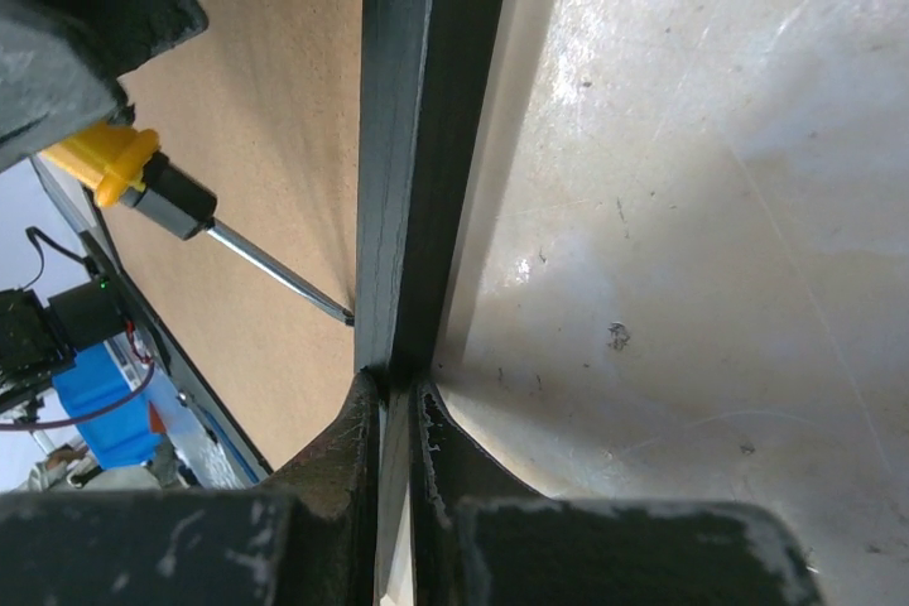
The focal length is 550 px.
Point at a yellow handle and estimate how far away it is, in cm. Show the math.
Location: (105, 154)
Opposite edges: (77, 177), (158, 137)
Apparent span = √((158 - 77)² + (177 - 137)²) = 90 px
Physical span ≈ 1.8 cm
Distance = focal length × physical span / apparent span = 550 × 1.8 / 90 = 11.0 cm
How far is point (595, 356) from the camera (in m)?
0.10
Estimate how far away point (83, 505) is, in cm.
3.3
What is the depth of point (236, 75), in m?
0.15
